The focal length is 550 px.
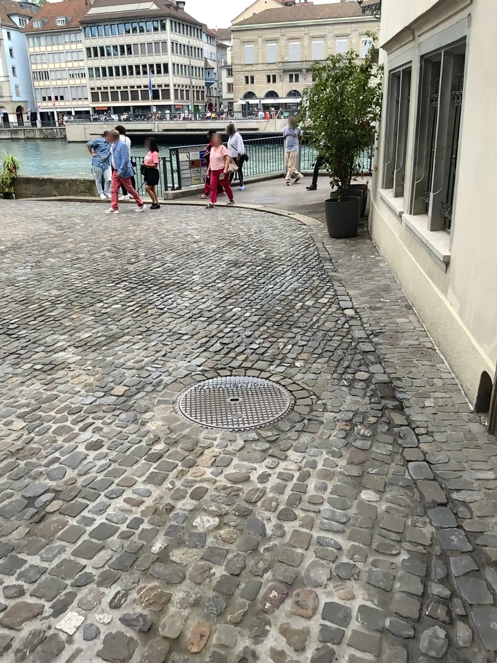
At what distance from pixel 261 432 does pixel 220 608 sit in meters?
1.20

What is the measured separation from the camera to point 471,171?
3416 mm

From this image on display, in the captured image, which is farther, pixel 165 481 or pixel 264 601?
pixel 165 481

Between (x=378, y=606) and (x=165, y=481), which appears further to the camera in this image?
(x=165, y=481)

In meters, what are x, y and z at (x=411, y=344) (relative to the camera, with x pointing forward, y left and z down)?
(4.10, -1.22, 0.15)

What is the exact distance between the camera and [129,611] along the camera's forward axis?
6.11 feet

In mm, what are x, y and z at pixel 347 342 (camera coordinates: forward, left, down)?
(4176, -753, 134)

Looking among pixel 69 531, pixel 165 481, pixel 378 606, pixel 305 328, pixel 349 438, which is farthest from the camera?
pixel 305 328

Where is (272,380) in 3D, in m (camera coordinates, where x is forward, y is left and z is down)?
(3.62, -0.16, 0.37)

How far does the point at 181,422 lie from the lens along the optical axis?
3121mm

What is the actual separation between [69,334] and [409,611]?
11.1 feet

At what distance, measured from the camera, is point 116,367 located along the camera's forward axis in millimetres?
3824

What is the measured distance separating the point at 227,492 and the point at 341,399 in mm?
1131

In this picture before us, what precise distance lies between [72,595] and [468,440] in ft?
6.65

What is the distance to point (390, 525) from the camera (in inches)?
89.9

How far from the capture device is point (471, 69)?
3.31 metres

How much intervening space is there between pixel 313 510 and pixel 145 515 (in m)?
0.72

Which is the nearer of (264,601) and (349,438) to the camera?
(264,601)

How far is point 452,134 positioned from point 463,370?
7.56ft

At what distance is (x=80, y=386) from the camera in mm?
3562

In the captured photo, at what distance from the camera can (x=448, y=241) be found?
14.4 ft

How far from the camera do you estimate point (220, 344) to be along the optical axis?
4.20 meters

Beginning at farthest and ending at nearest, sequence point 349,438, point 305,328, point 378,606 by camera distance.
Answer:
point 305,328 → point 349,438 → point 378,606
